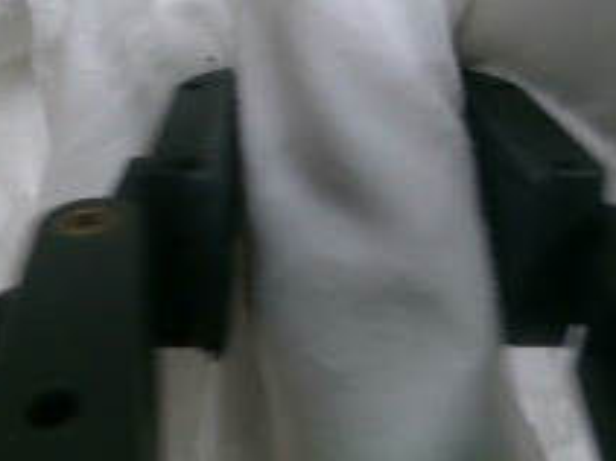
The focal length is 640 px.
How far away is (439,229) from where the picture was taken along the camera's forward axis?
8.5cm

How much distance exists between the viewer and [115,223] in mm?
77

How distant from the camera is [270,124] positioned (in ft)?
0.29

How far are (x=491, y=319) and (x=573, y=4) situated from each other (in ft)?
0.17

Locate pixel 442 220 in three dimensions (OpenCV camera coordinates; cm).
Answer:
(1.8, -0.1, 8.6)

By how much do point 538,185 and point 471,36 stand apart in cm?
3.9

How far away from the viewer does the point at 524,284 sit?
85mm

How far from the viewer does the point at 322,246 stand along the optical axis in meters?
0.09

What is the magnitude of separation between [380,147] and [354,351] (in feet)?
0.09

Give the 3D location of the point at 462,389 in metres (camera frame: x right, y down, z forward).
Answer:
(0.020, 0.020, 0.083)

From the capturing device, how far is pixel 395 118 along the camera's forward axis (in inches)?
3.41

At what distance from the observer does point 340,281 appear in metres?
0.09

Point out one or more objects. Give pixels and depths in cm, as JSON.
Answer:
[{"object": "white cloth", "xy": [383, 53], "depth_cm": 8.7}]

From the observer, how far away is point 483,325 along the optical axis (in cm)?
8.5

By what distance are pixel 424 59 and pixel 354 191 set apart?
0.02 m

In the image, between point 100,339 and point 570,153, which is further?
point 570,153

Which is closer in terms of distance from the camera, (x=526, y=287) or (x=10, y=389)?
(x=10, y=389)

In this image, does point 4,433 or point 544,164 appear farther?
point 544,164
